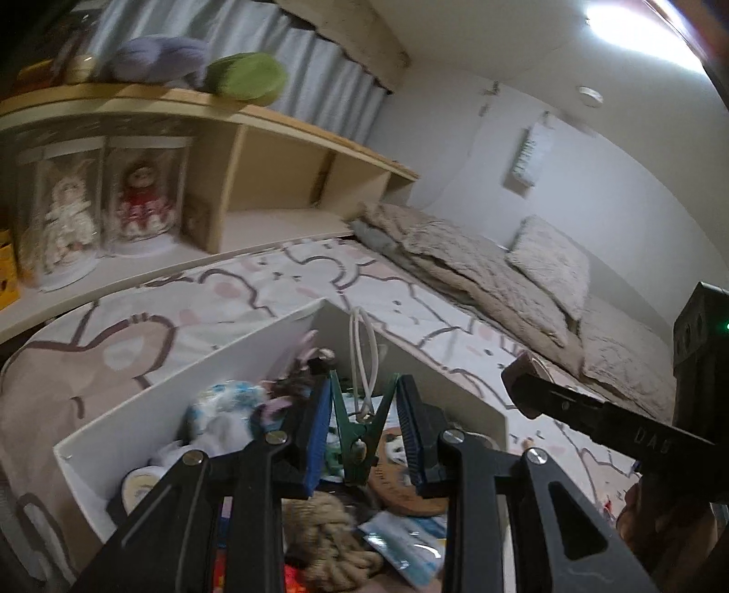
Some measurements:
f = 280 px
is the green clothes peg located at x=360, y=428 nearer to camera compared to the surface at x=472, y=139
yes
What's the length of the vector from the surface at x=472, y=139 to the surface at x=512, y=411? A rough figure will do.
1164 mm
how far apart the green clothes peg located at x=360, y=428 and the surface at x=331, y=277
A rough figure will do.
559 mm
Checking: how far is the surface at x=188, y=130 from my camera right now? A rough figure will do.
344 mm
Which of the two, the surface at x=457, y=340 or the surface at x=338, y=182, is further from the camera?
the surface at x=338, y=182
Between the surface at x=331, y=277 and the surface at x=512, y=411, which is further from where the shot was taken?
the surface at x=331, y=277
